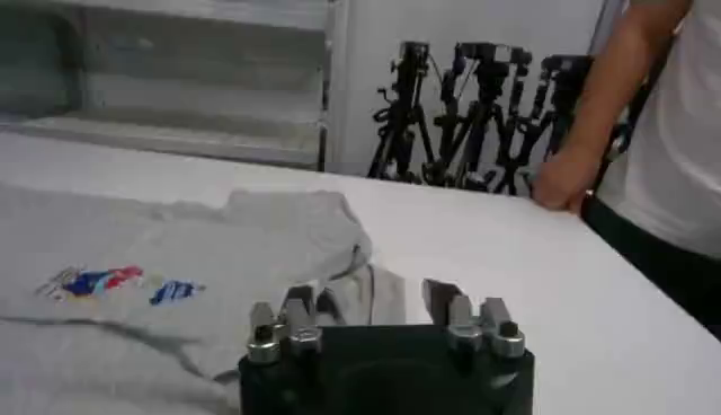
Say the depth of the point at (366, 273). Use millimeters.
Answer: 403 millimeters
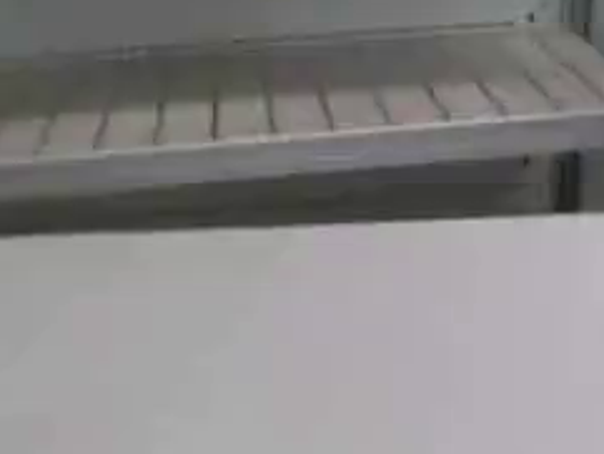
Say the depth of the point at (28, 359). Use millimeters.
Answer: 366 millimeters
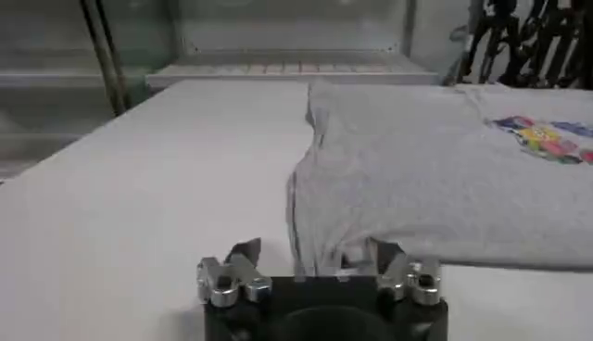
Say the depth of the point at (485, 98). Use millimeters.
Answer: 530 millimeters
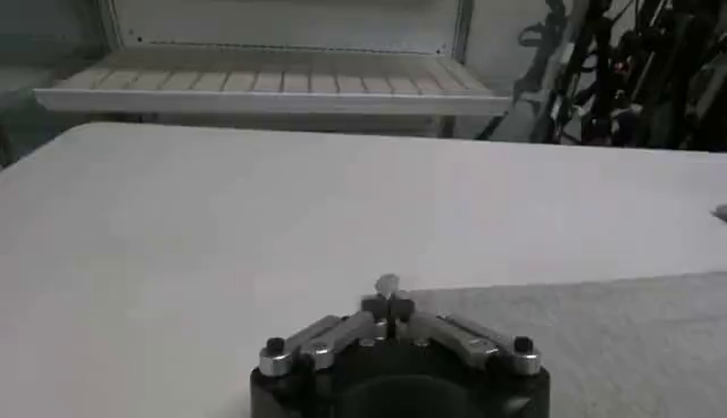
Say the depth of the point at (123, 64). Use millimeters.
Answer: 819 millimeters
